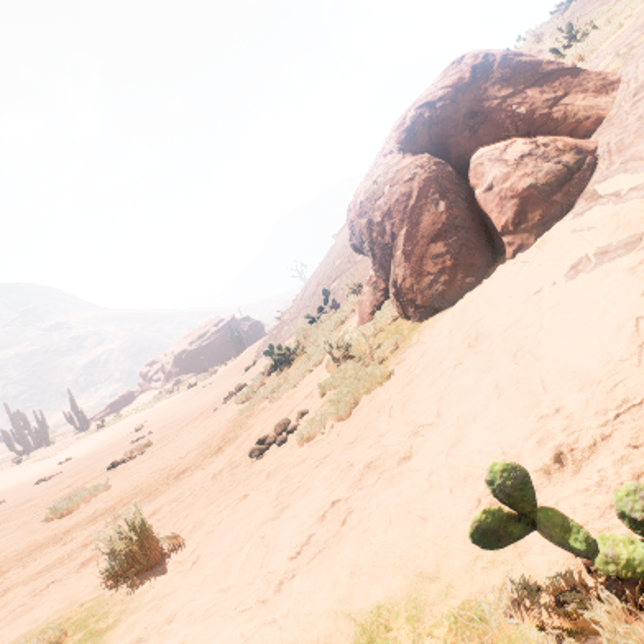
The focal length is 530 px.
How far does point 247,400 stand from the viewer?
9.35 meters

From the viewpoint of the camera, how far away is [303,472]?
4.09 metres

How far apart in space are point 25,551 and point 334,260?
9.15 metres

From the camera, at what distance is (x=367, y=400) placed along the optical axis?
15.8ft

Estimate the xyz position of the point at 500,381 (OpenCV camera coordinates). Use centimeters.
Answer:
(111, 36, 326)

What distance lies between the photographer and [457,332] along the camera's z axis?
4655mm

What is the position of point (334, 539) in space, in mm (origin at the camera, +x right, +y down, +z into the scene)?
(71, 1134, 2827)

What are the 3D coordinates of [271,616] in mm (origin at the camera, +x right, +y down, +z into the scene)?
(-221, 1326, 2460)

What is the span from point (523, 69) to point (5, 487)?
20.3m

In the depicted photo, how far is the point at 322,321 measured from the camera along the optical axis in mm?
9865

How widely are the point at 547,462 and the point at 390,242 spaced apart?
4.22 meters

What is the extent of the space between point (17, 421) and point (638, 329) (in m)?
61.8

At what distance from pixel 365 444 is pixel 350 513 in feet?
2.82

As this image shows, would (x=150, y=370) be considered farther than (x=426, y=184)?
Yes

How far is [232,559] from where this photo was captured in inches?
133

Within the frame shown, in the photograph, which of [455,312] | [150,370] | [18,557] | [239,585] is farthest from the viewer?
[150,370]

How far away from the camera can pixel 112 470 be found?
10644 mm

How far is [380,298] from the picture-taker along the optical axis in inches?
292

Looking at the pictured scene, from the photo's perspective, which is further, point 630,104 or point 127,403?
point 127,403

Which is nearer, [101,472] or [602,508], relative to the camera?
[602,508]

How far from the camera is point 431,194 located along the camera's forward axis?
576cm

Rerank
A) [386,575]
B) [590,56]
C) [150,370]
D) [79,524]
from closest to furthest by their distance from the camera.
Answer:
[386,575], [79,524], [590,56], [150,370]

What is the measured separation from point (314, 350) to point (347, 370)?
235 centimetres
